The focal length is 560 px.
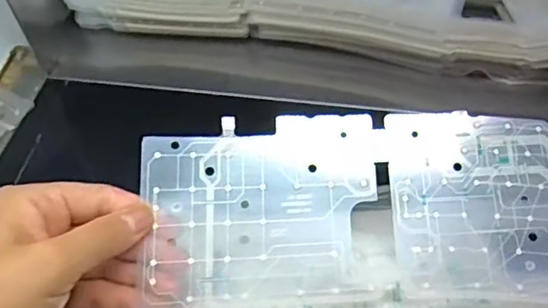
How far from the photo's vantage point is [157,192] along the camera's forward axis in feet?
0.99

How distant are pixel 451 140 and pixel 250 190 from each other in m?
0.12

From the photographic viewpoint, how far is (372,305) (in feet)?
1.00

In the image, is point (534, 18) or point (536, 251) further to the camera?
point (534, 18)

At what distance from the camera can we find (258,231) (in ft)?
0.98

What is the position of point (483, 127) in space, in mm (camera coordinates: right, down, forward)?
(120, -15, 311)

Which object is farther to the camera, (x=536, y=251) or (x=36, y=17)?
(x=36, y=17)

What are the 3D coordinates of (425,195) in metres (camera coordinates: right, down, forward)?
(0.083, 0.023, 0.304)

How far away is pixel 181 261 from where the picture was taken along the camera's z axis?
29.5 centimetres

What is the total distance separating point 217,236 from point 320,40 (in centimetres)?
18.0

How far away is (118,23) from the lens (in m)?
0.42

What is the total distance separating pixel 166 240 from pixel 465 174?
0.16 metres

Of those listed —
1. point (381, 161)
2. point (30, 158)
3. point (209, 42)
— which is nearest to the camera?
point (381, 161)

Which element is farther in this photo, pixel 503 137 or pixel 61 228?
pixel 503 137

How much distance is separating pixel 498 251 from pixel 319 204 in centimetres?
9.9

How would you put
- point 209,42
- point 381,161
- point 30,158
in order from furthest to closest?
point 209,42, point 30,158, point 381,161

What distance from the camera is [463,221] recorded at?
0.30 meters

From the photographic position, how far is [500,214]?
0.984 feet

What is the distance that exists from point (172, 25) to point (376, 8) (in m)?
0.15

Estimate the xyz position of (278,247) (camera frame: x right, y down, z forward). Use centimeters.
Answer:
(0.3, 4.8, 29.8)

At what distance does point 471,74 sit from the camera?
41.1 centimetres

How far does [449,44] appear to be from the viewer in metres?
0.38

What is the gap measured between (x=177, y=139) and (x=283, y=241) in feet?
0.26
